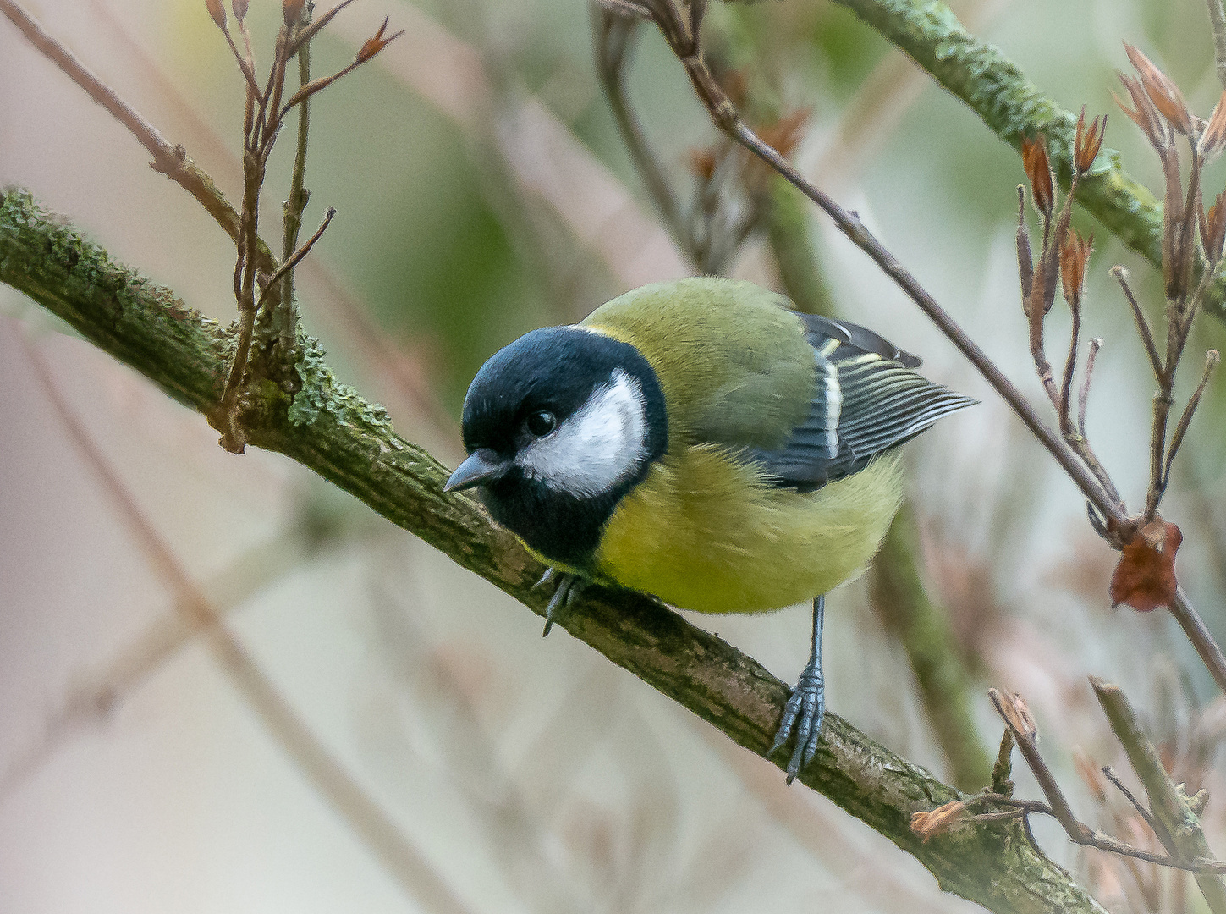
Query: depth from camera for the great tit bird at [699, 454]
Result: ~27 centimeters.
